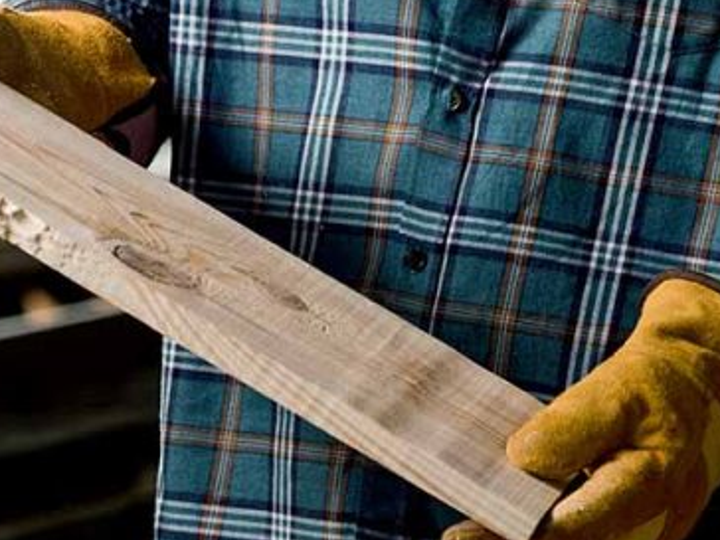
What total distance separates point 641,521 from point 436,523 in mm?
283

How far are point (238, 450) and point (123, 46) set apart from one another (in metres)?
0.30

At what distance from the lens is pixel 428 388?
182 cm

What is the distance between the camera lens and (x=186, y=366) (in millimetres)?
2070

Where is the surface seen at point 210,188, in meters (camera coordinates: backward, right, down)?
(-2.07, -0.11, -0.06)

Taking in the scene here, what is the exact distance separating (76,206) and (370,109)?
28 centimetres

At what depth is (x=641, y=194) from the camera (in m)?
1.98

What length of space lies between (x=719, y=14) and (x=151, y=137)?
0.46 m

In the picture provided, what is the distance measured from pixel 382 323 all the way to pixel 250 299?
0.09 meters

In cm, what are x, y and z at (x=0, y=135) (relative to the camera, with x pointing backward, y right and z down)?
(-186, -23, -9)

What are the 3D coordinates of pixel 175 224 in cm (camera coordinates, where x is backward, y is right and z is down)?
(-185, -12, -3)

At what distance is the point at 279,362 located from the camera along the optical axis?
181 centimetres

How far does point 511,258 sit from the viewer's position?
199 cm

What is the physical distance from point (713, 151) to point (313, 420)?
359 mm

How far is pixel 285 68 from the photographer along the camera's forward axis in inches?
80.7

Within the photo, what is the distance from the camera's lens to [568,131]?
1980mm

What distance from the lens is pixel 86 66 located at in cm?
203

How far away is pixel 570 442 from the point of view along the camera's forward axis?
1.76 metres
